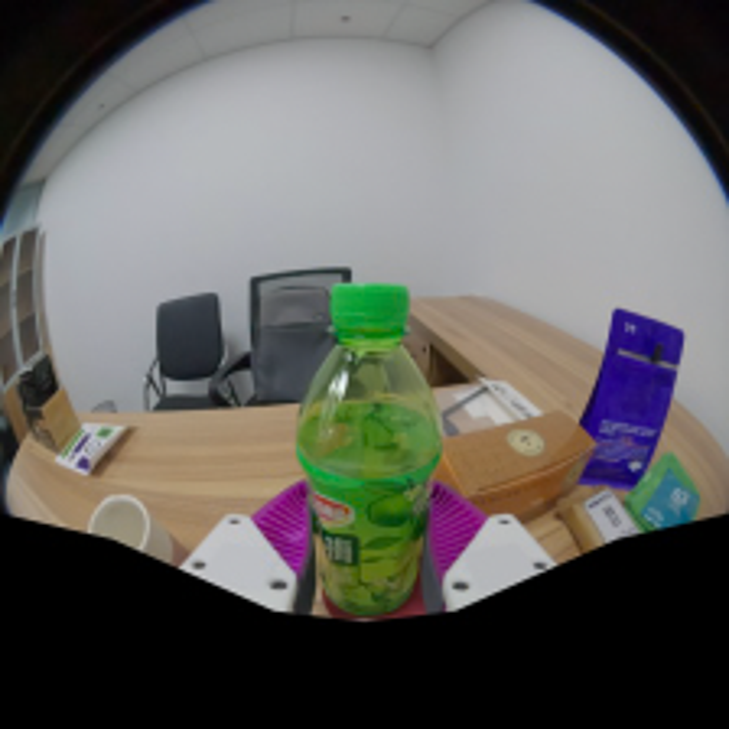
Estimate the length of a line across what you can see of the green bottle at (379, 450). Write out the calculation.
Actual size ~ 4.8 cm
Endpoints: (297, 450), (440, 450)
Size in pixels = 440 - 297 = 143 px
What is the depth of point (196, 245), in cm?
120.5
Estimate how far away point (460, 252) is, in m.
1.379
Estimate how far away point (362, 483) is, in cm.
8.2
